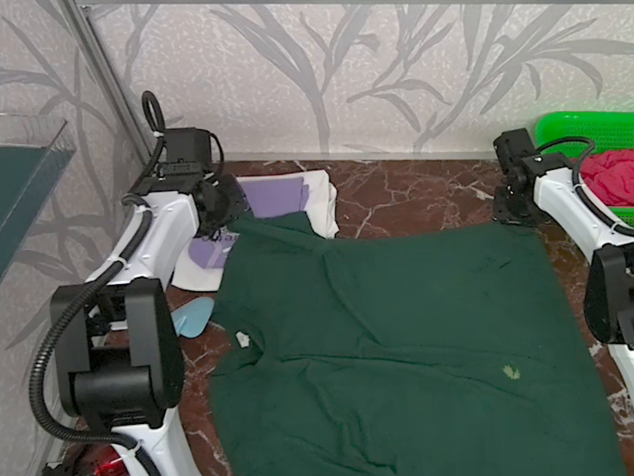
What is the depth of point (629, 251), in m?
0.717
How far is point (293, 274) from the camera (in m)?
1.017
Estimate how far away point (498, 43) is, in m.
1.085
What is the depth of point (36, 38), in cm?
91.8
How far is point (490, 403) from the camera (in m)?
0.893
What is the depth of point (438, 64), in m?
1.118
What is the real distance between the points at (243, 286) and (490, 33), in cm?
64.7
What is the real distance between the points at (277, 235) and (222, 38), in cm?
38.8
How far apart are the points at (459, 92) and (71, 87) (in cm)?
72.4
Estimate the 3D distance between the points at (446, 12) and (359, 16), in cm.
15.7
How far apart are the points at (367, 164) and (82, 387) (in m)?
0.807
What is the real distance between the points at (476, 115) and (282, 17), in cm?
43.9
